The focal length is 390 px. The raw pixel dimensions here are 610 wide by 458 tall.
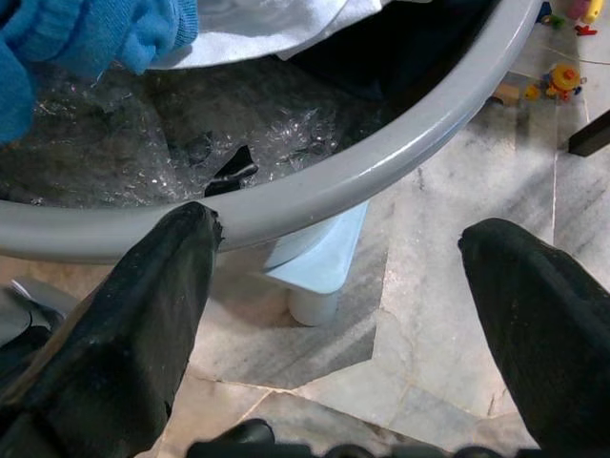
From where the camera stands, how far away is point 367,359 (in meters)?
0.609

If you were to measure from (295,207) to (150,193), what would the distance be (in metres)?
0.072

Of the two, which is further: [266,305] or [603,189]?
[603,189]

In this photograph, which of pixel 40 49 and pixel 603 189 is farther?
pixel 603 189

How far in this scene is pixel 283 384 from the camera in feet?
1.964

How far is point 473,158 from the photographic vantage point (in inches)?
27.50

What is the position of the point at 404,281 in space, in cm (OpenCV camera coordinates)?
(16.1, 9.0, 64.0)

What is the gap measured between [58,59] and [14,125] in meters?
0.021

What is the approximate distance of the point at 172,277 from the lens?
0.236 ft

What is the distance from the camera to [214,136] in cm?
17.1

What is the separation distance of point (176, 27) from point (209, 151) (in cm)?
6.9

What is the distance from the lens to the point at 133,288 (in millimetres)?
64

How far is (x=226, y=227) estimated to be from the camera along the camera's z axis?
11.2 centimetres

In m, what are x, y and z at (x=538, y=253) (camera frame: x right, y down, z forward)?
(0.045, 0.005, 0.075)

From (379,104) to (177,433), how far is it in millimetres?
593

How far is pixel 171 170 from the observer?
0.518 feet

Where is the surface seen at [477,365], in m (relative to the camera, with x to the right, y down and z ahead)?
(0.269, 0.221, 0.607)

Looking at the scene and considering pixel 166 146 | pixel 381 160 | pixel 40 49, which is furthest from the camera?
pixel 166 146

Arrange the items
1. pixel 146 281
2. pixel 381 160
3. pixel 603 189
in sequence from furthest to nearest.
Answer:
pixel 603 189
pixel 381 160
pixel 146 281

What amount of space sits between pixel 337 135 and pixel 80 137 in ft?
0.354

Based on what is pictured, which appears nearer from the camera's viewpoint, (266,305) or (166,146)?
(166,146)

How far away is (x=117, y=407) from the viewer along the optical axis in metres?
0.060

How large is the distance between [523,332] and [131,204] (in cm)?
13.8
